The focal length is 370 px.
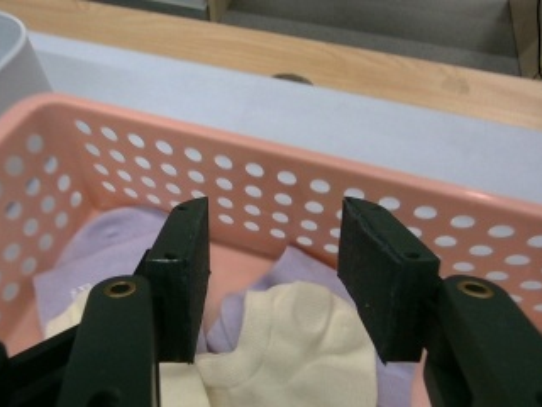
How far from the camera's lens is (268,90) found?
1.003 feet

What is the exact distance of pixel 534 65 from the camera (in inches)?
50.46

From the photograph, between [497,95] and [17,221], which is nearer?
[17,221]

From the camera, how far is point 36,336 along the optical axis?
0.596 feet

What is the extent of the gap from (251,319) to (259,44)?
295mm

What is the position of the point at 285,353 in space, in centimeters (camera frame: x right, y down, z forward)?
(0.6, 6.5, 15.9)

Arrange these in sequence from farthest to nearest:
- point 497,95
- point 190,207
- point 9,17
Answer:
1. point 497,95
2. point 9,17
3. point 190,207

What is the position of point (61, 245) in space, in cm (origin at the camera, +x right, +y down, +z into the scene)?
(-12.1, 2.4, 20.3)

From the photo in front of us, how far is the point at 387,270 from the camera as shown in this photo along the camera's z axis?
0.077m

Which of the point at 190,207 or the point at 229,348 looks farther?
the point at 229,348

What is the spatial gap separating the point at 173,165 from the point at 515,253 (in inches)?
6.23

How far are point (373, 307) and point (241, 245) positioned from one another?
14.1 cm

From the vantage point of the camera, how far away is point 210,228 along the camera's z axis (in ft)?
0.708

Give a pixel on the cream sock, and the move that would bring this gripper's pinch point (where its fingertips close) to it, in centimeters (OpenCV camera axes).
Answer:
(293,340), offset (0.9, 5.1, 4.9)

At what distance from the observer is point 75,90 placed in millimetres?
295

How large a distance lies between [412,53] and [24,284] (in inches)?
56.69

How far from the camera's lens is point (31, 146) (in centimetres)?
16.8

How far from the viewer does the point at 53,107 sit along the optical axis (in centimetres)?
16.9
